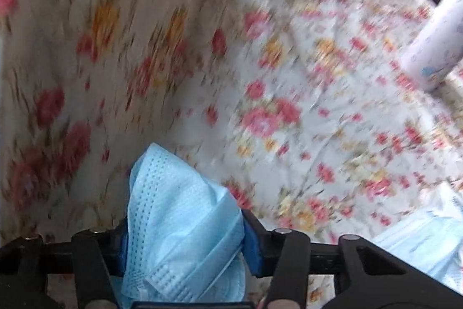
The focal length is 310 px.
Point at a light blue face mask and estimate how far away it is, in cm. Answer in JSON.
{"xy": [184, 221], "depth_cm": 11.4}
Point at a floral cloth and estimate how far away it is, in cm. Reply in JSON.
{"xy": [45, 25], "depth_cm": 9.1}
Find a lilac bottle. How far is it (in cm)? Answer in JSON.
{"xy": [450, 38], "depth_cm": 23.1}
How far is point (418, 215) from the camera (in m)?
0.157
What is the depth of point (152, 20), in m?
0.160
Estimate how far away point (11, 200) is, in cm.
9.5
